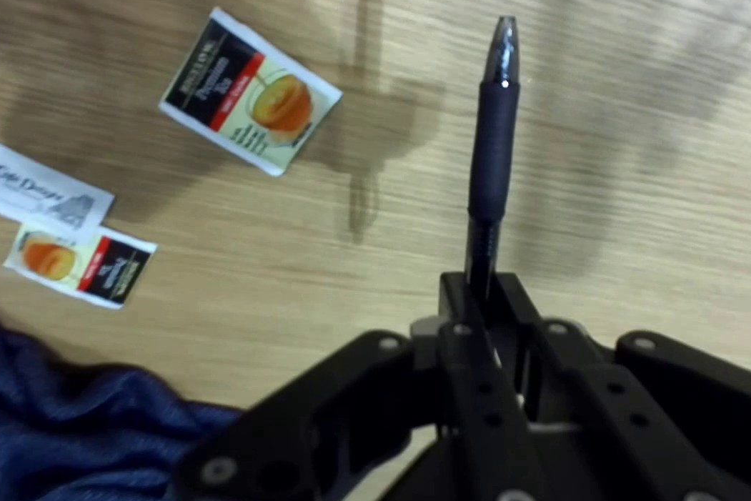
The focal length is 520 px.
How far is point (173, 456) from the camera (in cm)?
35.0
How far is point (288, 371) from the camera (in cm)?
37.3
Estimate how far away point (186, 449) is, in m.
0.352
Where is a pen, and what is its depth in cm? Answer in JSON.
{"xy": [494, 148], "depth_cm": 14.3}
